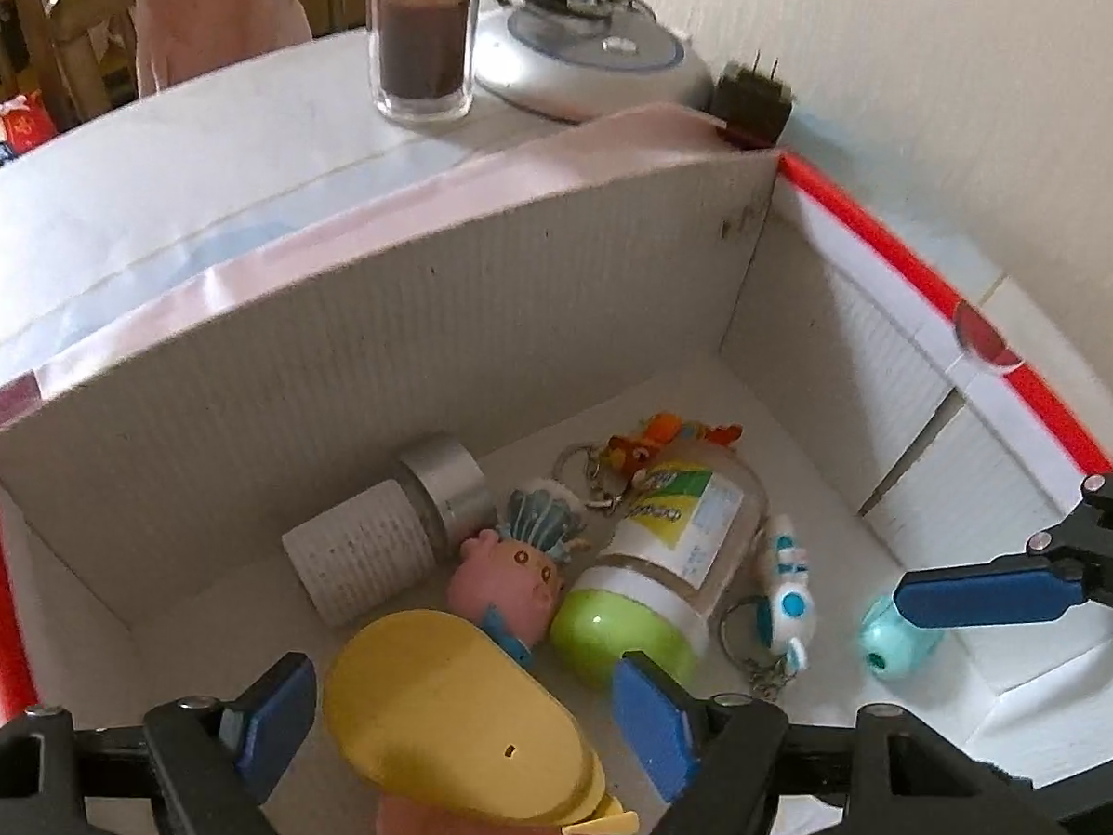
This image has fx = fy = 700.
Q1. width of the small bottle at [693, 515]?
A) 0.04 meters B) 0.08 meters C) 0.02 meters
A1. A

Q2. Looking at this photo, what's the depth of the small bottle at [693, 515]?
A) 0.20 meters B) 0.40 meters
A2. A

